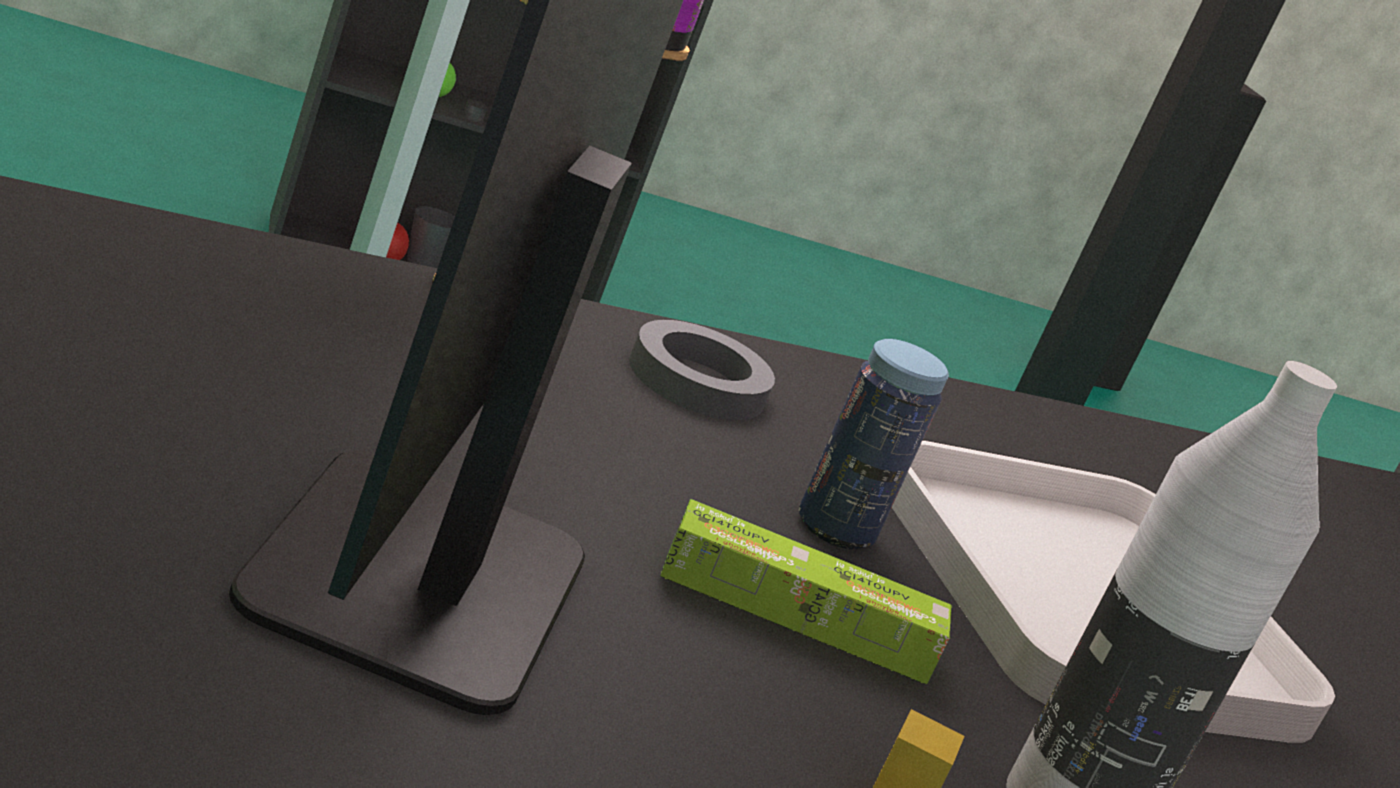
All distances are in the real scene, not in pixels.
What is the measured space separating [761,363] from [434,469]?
0.616 meters

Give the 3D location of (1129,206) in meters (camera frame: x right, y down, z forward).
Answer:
(0.667, -0.291, 3.123)

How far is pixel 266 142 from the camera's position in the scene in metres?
3.554

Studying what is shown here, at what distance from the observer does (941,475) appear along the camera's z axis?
1.586 metres

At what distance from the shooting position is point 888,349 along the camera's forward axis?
1391mm

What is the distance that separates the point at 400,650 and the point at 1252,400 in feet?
11.338

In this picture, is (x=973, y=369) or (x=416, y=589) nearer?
(x=416, y=589)

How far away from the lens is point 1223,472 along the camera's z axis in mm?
1105

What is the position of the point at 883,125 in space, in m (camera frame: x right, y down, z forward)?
(0.371, -0.543, 4.069)

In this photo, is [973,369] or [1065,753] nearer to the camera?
[1065,753]

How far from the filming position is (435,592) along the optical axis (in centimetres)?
116.0

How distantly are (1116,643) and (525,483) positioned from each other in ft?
1.355

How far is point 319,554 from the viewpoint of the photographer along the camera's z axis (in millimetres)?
1157

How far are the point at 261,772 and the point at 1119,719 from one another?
0.485 metres

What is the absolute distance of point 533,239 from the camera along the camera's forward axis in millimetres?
1044

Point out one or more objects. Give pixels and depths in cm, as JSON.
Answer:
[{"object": "bottle", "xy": [1186, 600], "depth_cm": 111.9}]

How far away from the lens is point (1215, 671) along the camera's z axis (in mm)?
1136

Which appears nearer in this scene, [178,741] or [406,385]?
[406,385]
